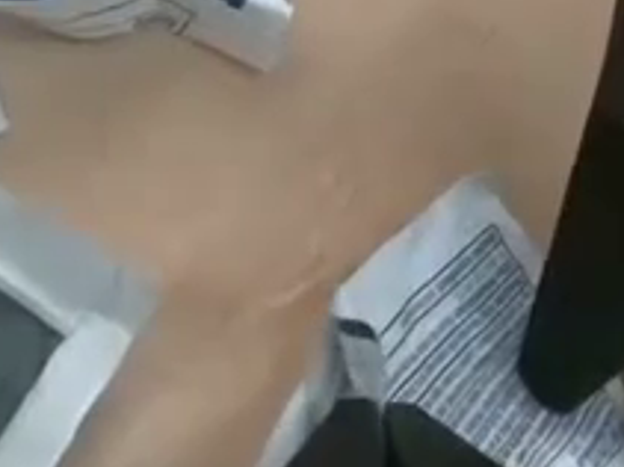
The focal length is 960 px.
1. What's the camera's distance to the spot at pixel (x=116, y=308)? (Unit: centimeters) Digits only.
9.7
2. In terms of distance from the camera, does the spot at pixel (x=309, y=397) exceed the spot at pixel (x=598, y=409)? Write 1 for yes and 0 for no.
0
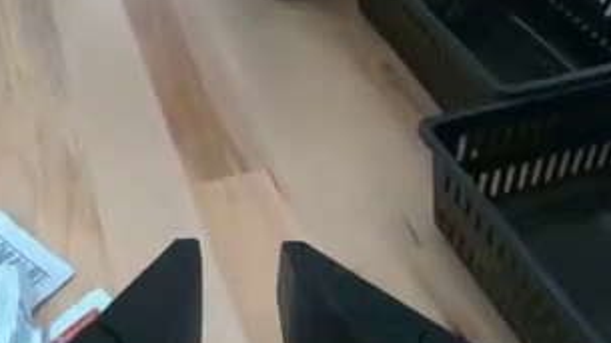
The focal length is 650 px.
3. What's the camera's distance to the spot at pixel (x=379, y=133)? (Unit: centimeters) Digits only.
33.7
